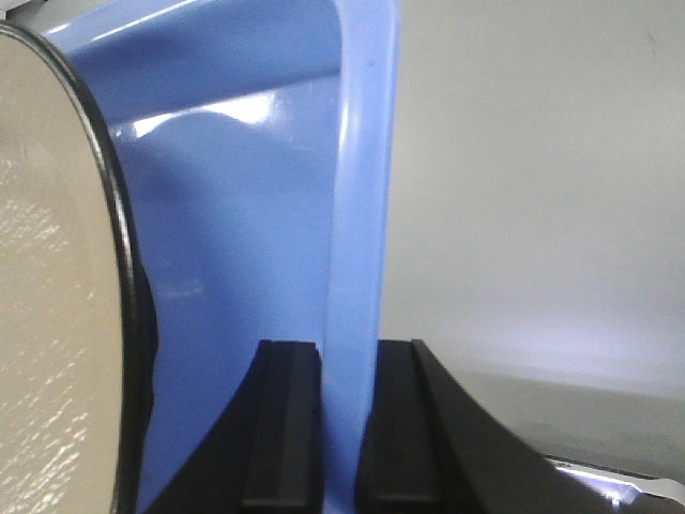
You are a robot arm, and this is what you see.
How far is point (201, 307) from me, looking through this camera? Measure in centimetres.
23.1 centimetres, roughly.
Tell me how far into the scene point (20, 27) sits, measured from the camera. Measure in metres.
About 0.158 metres.
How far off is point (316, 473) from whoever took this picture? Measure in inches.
Maybe 3.2 inches.
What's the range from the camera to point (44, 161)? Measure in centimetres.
Around 18.4 centimetres.
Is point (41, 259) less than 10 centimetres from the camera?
No.
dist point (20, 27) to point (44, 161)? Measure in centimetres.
The distance is about 4.5 centimetres.
